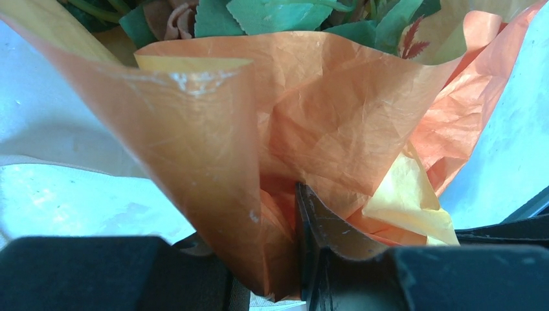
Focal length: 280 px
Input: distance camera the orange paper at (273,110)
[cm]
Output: 11.3 cm
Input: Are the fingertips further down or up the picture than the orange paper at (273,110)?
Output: down
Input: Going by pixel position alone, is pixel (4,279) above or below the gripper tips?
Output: below
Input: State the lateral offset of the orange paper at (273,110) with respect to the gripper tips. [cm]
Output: 0.2 cm to the left
